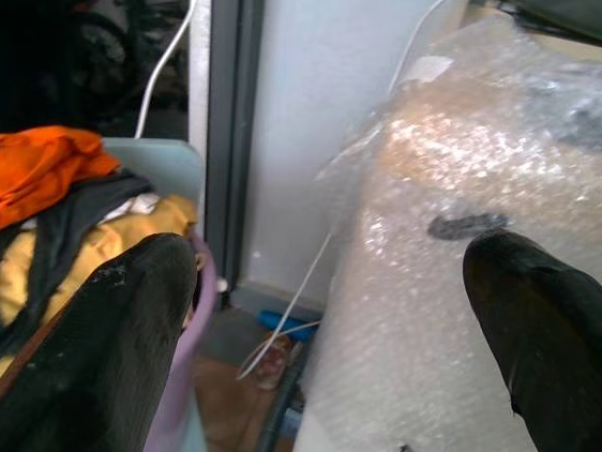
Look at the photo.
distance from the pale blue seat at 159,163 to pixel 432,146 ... 0.408 m.
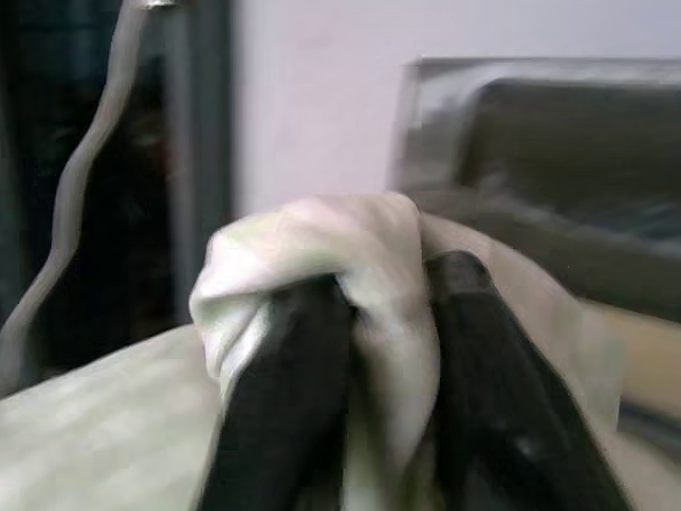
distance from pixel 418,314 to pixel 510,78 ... 0.310 m.
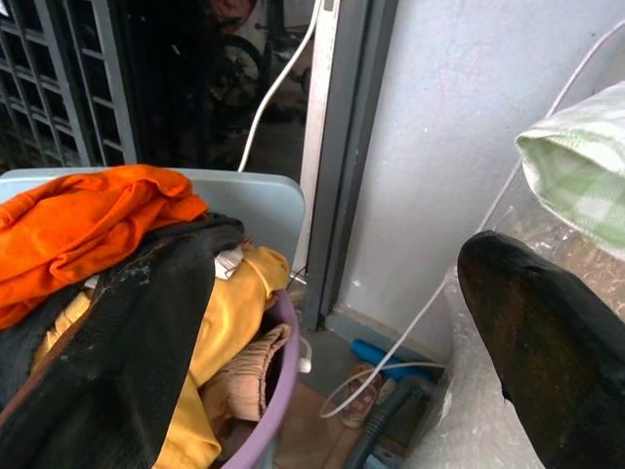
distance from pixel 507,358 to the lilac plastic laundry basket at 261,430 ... 0.266 m.
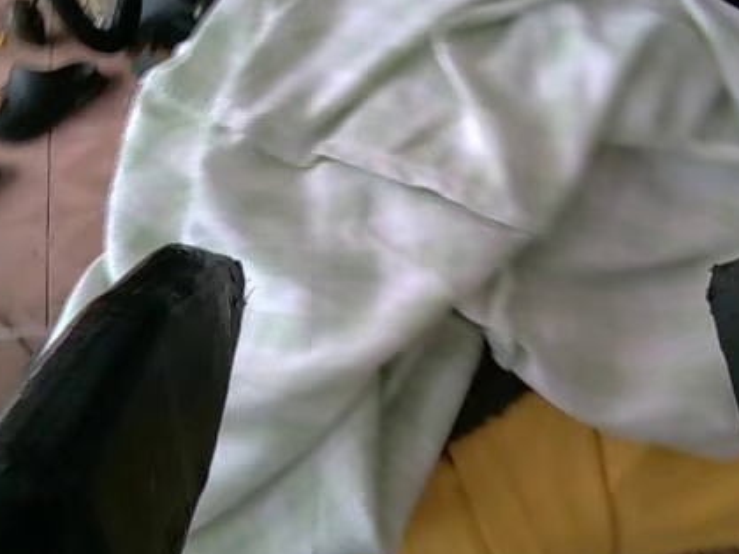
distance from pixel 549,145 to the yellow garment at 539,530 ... 0.110 m.
